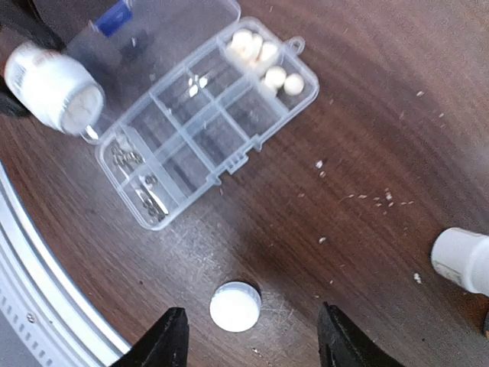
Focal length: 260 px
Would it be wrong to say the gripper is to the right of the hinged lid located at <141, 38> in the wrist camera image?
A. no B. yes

A

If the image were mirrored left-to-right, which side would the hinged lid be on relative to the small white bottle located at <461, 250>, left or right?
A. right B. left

A

